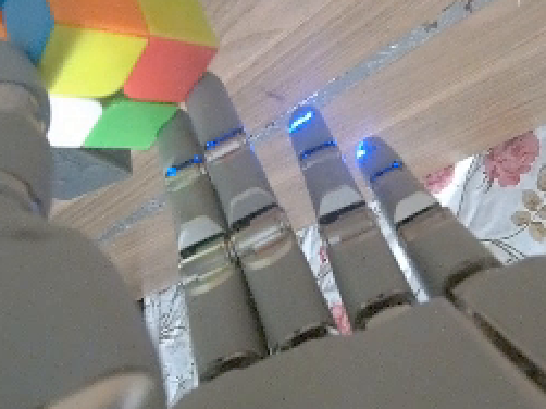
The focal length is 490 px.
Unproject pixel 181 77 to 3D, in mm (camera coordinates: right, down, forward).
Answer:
(-25, -32, 138)

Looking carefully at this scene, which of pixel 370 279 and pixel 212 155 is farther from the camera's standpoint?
pixel 212 155

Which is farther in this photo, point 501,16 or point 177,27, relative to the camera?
point 501,16

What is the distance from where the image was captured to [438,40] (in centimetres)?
32.2

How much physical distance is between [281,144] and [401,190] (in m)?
0.292

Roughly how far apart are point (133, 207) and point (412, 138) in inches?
11.11

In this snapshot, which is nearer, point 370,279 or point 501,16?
point 370,279

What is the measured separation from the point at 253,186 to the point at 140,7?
0.050 meters

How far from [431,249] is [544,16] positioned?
0.911 ft

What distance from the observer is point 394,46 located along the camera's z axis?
1.051ft

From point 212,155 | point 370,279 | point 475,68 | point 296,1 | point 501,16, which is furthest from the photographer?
point 475,68

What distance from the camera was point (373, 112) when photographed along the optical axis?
1.314 ft

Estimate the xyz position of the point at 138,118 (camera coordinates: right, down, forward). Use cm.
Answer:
(-4.0, -2.3, 14.8)

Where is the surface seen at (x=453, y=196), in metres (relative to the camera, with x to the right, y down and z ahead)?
(0.207, -0.007, 0.547)

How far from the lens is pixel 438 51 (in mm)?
334

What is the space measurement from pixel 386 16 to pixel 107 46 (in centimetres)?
21.3

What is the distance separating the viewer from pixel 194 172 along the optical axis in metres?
0.143

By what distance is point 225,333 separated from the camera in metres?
0.112

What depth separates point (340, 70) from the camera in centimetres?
33.4

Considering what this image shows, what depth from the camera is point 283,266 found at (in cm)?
11.9

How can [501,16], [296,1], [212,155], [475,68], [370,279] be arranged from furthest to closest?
[475,68]
[501,16]
[296,1]
[212,155]
[370,279]

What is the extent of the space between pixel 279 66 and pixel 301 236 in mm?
396

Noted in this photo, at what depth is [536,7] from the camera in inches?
12.04
